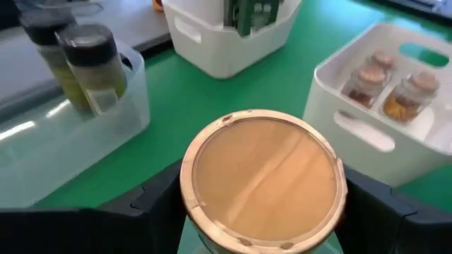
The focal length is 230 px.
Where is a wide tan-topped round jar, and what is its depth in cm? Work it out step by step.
Position in the image: (263, 179)
Opposite edges: (180, 181), (345, 181)
Span in the image = 345 - 180 = 165 px
Real span ~ 5.7 cm
Depth = focal length * real span / span in the image = 230 * 5.7 / 165 = 7.9 cm
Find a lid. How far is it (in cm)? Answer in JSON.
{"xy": [185, 185], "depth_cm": 7.7}
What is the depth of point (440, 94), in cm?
30.6
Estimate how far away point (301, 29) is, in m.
0.46
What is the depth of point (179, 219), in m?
0.09
